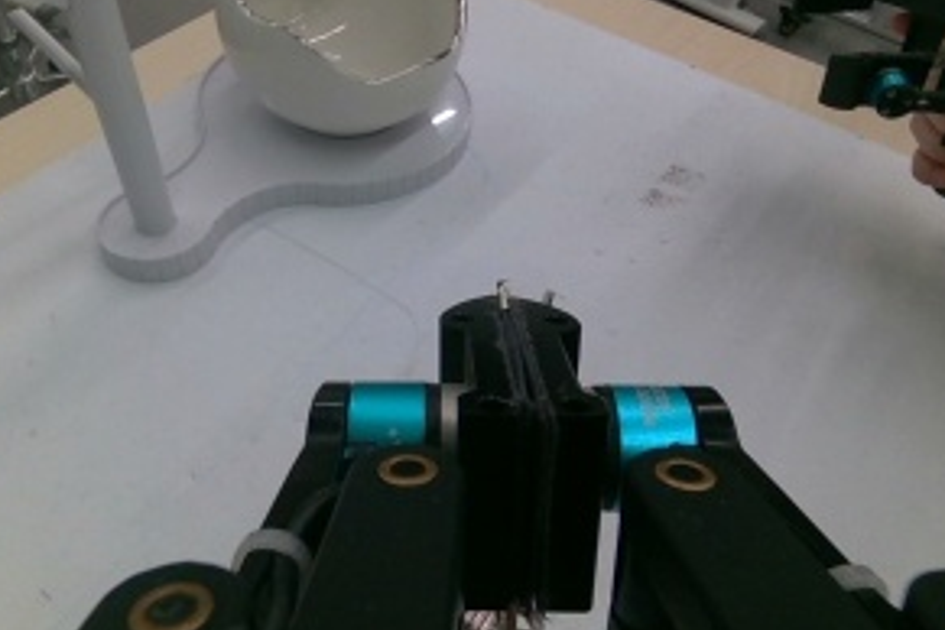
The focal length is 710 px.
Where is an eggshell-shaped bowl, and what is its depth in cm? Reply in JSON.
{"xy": [342, 11], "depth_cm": 42.0}
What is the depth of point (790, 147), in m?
0.472
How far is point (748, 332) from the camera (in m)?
0.366
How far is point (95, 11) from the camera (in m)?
0.263
